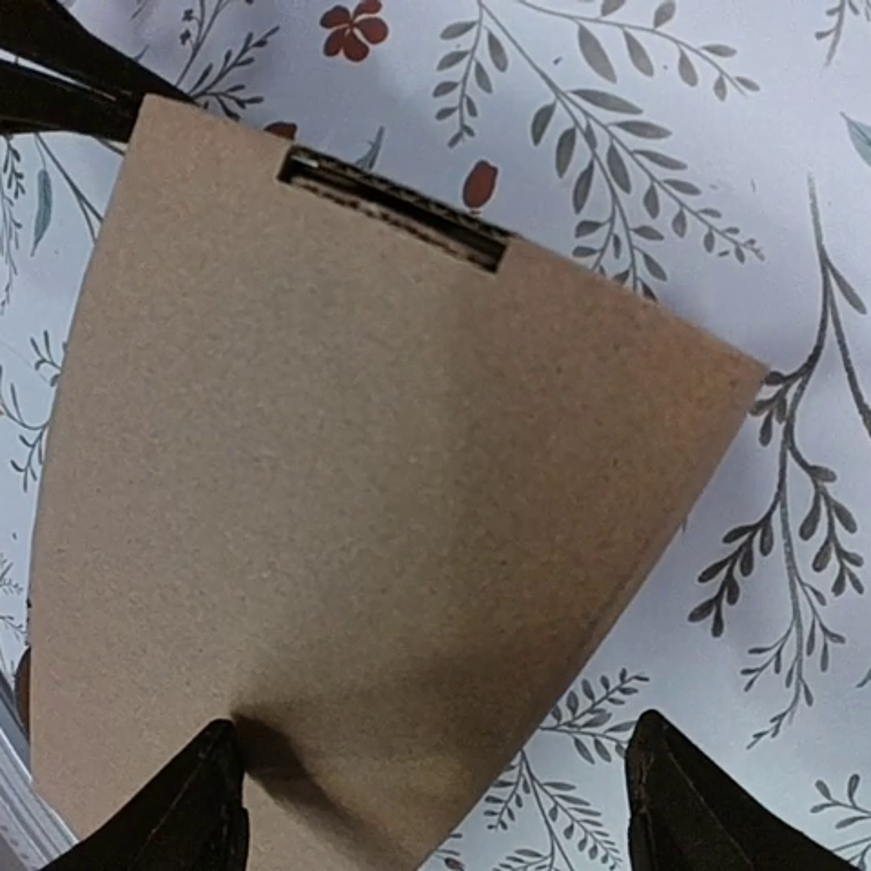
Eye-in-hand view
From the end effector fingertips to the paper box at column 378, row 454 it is 2 in.
